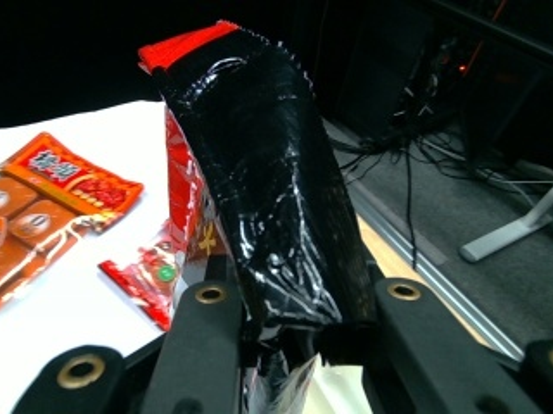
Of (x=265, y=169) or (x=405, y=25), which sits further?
(x=405, y=25)

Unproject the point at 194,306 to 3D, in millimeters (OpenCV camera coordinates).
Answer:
(-16, 19, 73)

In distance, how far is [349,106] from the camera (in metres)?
1.741

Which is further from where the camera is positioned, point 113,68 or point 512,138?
point 512,138

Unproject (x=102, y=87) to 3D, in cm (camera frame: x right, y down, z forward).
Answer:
(-55.0, -38.0, 114.9)

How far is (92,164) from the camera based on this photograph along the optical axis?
501 mm

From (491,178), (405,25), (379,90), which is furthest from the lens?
(491,178)

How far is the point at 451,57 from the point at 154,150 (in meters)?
1.725

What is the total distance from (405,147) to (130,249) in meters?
1.630

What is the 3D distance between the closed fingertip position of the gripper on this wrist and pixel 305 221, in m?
0.043

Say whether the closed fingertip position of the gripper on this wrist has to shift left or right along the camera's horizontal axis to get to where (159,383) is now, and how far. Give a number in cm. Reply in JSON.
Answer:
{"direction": "left", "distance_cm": 1.8}

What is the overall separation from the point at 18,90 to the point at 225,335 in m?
1.210

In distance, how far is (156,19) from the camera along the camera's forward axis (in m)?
1.151

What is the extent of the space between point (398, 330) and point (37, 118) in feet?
4.169

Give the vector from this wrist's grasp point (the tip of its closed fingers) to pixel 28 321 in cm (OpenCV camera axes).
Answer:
(-24.1, 10.5, 23.4)

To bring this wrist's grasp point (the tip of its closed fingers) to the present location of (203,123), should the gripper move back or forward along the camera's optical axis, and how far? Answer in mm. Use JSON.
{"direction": "back", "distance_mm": 26}

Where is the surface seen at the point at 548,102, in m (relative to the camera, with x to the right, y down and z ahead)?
(1.158, -0.447, 1.673)

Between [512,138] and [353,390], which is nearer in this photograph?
[353,390]

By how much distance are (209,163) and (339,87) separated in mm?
1694

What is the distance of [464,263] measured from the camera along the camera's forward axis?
1.407 metres

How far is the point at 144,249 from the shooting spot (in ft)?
1.309

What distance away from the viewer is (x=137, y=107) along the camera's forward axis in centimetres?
61.9

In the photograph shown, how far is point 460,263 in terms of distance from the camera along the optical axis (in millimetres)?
1404

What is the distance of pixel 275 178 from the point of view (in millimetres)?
76

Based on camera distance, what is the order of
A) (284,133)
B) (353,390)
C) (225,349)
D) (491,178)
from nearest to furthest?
1. (225,349)
2. (284,133)
3. (353,390)
4. (491,178)

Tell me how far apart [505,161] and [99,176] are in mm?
1954

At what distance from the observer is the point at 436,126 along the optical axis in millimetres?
1971
